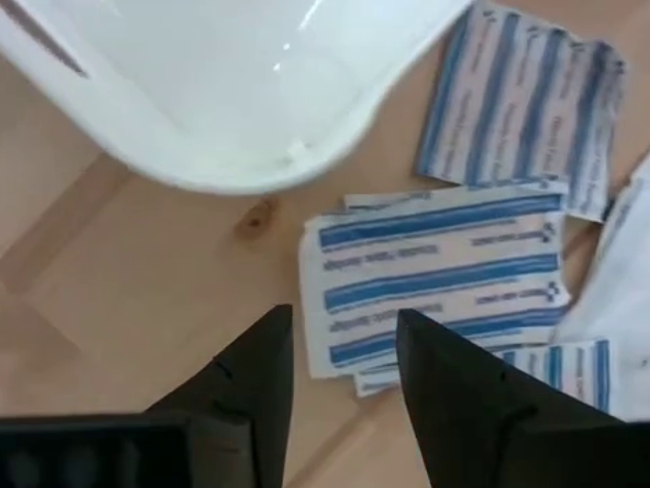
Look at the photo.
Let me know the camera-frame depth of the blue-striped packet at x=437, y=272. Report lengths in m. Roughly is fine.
0.15m

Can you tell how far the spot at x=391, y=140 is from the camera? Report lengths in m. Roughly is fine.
0.14m

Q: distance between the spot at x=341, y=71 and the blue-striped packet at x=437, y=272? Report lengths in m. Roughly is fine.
0.07m

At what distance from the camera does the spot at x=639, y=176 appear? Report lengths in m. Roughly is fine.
0.15m

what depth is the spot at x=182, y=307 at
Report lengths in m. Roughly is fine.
0.14m

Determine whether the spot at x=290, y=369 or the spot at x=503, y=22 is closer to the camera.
the spot at x=290, y=369

